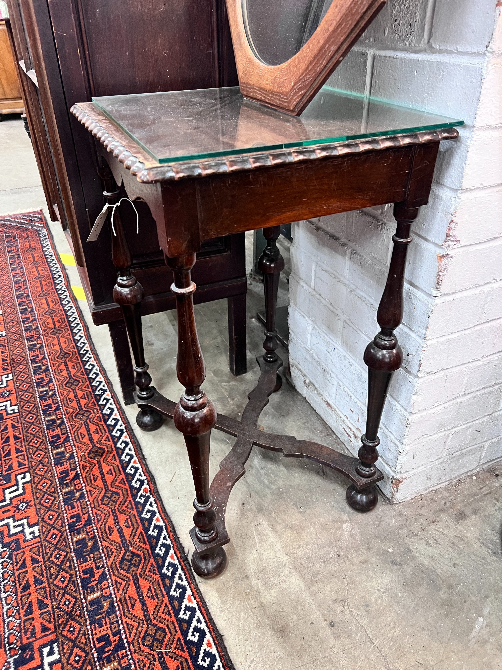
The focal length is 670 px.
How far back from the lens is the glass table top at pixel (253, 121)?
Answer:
42.2 in.
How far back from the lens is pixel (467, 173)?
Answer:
42.2 in.
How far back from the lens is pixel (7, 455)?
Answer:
61.7 in.
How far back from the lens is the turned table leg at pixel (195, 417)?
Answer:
43.4 in.
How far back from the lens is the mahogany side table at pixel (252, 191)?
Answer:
37.8 in.
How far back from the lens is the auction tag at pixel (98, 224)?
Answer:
50.3 in.
